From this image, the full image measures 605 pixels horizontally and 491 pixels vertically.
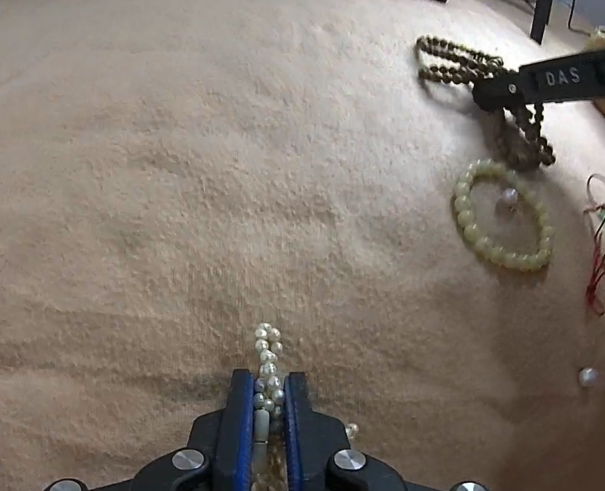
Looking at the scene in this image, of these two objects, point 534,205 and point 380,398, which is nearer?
point 380,398

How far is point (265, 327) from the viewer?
0.432 ft

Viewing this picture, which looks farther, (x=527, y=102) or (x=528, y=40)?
(x=528, y=40)

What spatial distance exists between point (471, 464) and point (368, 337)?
0.206 ft

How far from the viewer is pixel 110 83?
0.19 meters

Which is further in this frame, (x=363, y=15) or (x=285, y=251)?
(x=363, y=15)

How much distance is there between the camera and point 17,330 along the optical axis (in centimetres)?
11.7

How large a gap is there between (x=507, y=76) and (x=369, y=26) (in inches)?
4.64

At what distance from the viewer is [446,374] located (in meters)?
0.14

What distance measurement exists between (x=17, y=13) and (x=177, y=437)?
0.38 m

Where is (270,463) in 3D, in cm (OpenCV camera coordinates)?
(-0.8, 6.3, 10.2)

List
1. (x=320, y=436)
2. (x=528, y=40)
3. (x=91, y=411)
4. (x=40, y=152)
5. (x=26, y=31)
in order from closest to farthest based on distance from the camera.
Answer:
(x=320, y=436) → (x=91, y=411) → (x=40, y=152) → (x=26, y=31) → (x=528, y=40)

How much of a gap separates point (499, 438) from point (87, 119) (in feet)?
0.77

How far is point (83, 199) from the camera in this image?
0.491 ft

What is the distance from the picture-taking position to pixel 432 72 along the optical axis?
0.23m

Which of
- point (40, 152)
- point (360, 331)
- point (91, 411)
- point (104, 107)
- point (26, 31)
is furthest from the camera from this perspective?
point (26, 31)

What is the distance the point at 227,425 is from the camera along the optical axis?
81mm

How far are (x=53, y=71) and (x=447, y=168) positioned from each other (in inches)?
9.34

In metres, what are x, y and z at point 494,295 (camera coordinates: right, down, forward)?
(0.083, 0.020, 0.155)

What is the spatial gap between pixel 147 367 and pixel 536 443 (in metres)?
0.15

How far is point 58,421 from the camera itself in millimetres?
104

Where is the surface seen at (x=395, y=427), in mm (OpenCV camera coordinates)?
(33, 61, 122)

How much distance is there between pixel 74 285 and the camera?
0.13 metres
